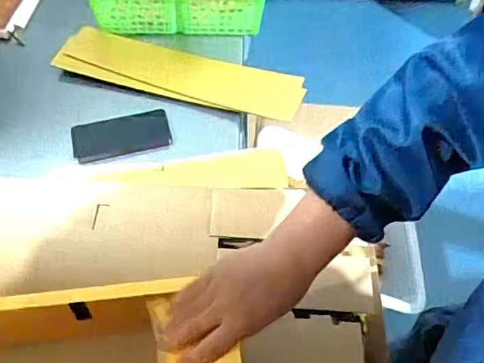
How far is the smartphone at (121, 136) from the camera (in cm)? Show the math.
Edges: (72, 147), (170, 127)
Physical size across the line of sight ≈ 16.6 cm
Apparent size = √((170 - 72)² + (147 - 127)²) = 100 px
Focal length ≈ 480 px
Distance = focal length × physical size / apparent size = 480 × 16.6 / 100 = 79.7 cm
